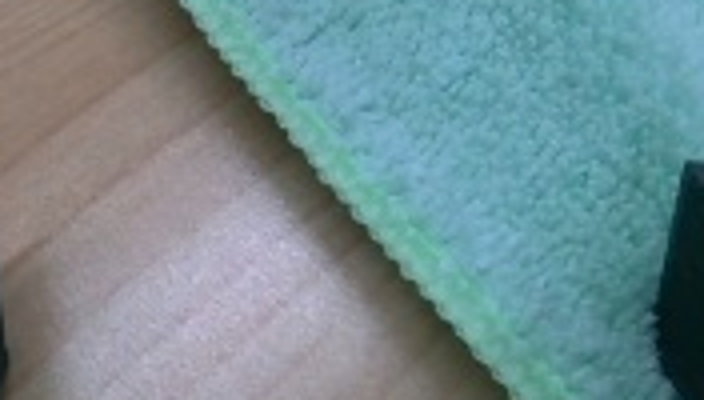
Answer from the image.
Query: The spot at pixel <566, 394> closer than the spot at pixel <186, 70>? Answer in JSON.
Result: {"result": true}
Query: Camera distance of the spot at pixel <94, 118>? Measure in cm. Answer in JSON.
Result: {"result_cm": 11.3}
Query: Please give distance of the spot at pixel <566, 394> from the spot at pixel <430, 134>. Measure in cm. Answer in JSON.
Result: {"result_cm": 3.3}
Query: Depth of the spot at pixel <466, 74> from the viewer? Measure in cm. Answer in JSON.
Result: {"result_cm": 10.6}
